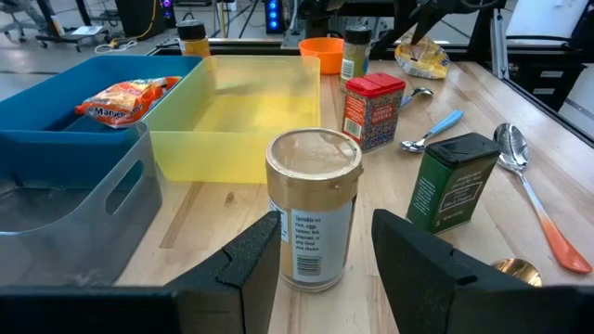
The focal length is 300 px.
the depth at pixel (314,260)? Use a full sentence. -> Looking through the camera, pixel (314,260) is about 20.4 centimeters away.
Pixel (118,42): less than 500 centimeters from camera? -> yes
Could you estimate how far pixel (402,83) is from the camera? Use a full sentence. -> The distance from the camera to pixel (402,83) is 35.9 centimeters.
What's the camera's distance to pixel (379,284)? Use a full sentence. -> Relative to the camera, pixel (379,284) sits at a depth of 23.6 centimeters.
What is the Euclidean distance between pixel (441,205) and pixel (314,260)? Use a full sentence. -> The direct distance between pixel (441,205) and pixel (314,260) works out to 12.3 centimeters.
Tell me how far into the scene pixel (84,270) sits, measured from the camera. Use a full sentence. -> The estimated depth of pixel (84,270) from the camera is 20.4 centimeters.
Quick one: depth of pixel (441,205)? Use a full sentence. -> Seen from the camera, pixel (441,205) lies at a depth of 25.1 centimeters.
